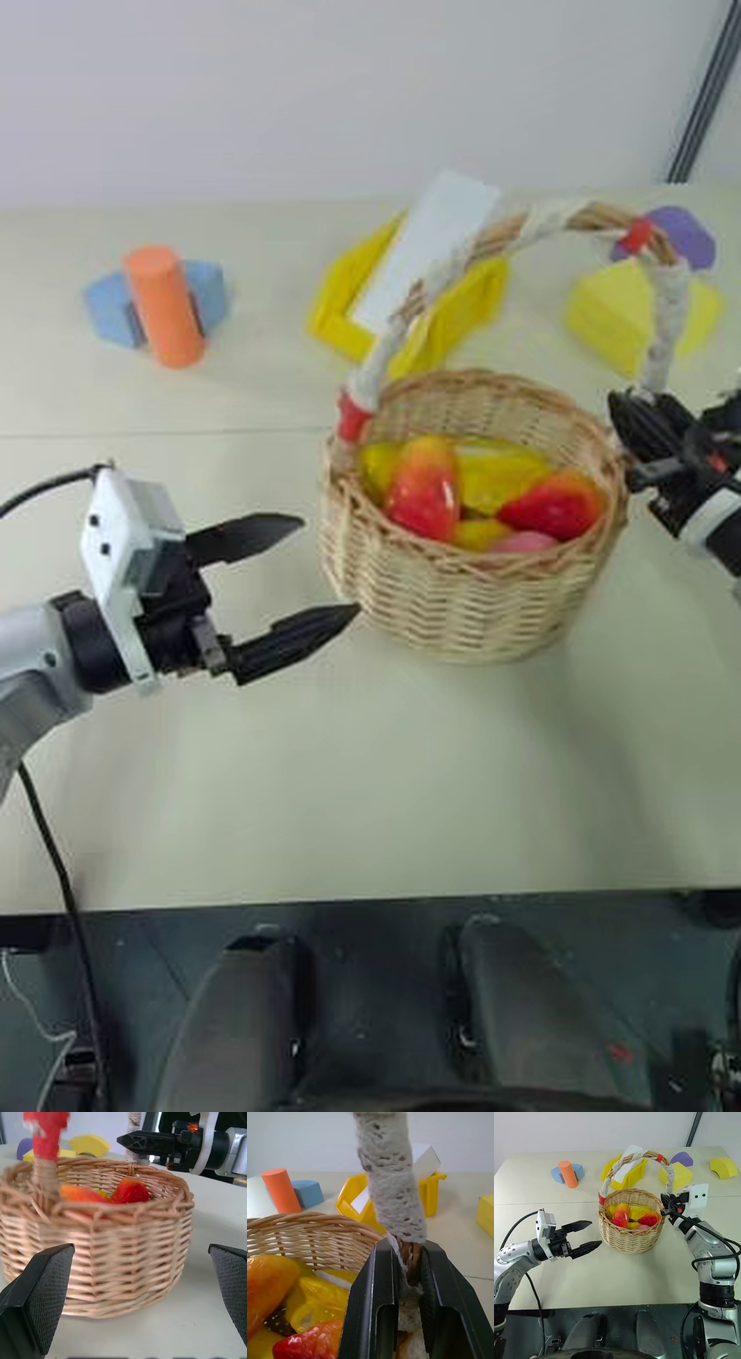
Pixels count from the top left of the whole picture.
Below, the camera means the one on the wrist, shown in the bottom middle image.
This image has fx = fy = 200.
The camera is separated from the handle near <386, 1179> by 0.063 meters.
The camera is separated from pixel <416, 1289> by 0.074 meters.
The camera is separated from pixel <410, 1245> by 0.069 meters.
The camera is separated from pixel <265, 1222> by 0.198 meters.
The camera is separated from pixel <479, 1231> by 0.308 meters.
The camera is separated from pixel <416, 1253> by 0.071 meters.
